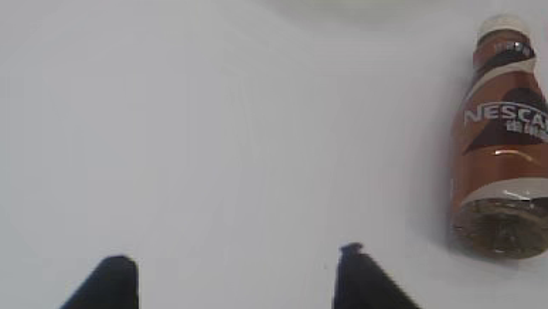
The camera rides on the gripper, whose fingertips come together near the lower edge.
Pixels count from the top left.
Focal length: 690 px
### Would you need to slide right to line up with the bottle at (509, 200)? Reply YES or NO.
YES.

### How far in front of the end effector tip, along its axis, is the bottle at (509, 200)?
About 21.5 cm.

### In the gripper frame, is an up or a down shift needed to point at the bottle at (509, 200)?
Down.

